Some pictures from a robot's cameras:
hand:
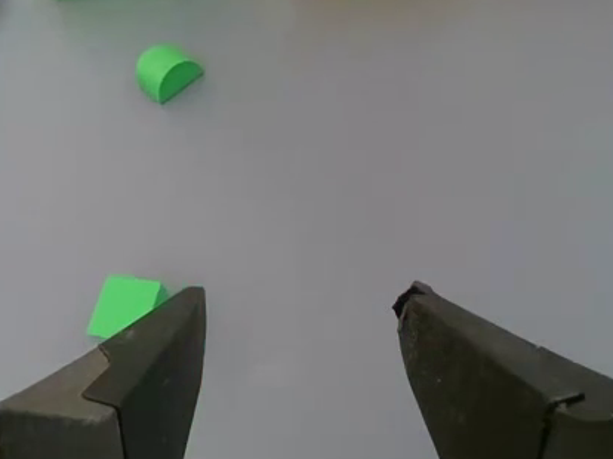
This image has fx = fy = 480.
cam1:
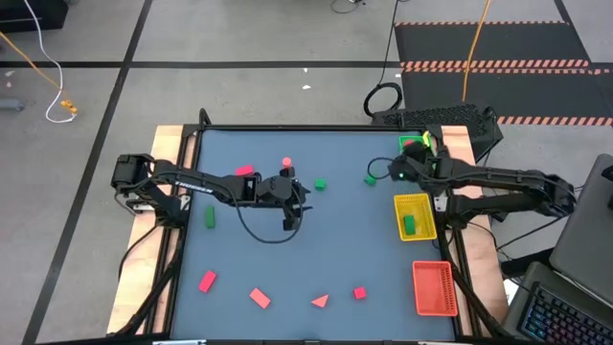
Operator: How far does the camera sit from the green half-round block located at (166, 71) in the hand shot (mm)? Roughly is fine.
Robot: 311
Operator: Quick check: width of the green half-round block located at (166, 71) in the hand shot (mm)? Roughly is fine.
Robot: 38
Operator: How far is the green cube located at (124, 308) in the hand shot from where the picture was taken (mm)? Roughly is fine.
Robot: 219
